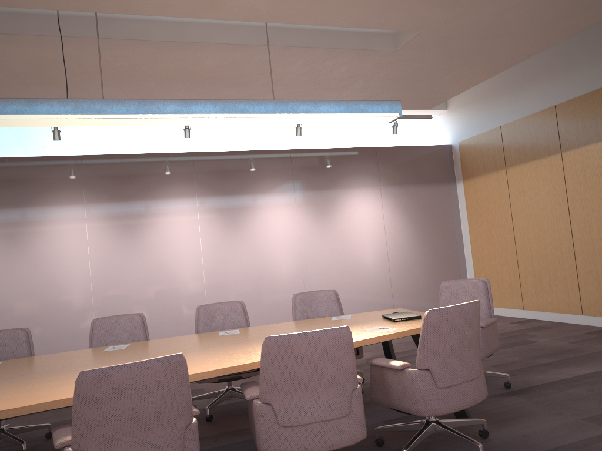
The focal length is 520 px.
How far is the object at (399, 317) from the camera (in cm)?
420.5
